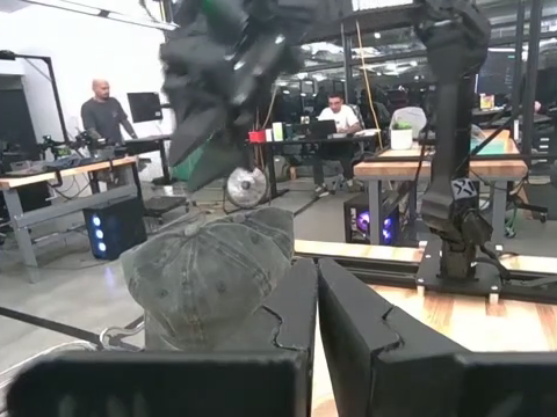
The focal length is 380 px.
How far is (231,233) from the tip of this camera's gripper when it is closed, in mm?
298

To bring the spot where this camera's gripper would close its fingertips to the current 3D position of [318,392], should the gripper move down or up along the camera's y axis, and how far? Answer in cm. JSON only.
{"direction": "down", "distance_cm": 19.4}

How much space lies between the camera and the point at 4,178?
2647mm

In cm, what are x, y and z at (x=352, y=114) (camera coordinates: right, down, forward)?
(77.0, -98.6, 391.9)

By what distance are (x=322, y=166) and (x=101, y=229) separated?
2448mm

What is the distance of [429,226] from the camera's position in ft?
1.95

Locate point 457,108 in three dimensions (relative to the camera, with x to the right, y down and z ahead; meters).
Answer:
(0.254, -0.142, 0.528)

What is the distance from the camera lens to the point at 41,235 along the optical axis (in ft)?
11.18

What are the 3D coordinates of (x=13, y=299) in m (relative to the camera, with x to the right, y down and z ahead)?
(-1.881, 0.647, 2.656)

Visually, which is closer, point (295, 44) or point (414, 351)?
point (414, 351)

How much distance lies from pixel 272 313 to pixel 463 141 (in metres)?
0.55

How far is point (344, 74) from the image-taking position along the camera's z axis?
401.3cm

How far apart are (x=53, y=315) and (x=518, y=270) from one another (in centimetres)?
258.2

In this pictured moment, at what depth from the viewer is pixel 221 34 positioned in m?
0.41

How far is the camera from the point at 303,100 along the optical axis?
4.24 m

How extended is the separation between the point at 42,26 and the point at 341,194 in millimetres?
3492

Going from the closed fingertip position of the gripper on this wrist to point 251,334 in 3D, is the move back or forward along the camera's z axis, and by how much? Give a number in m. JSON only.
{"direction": "back", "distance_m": 0.045}

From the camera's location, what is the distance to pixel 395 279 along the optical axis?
65.8cm

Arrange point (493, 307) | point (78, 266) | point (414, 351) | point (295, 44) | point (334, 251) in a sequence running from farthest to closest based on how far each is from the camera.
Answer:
point (78, 266) → point (334, 251) → point (493, 307) → point (295, 44) → point (414, 351)

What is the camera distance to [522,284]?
1.892ft

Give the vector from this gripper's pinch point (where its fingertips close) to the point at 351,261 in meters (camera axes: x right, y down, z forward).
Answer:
(0.133, 0.085, 0.638)

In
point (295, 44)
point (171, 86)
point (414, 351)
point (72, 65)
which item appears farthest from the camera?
point (72, 65)

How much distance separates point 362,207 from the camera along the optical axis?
2.56 meters

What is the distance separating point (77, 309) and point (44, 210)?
1.01 meters

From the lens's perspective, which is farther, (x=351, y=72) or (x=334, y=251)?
(x=351, y=72)

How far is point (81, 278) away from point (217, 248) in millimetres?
2957

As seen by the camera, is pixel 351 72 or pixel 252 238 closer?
pixel 252 238
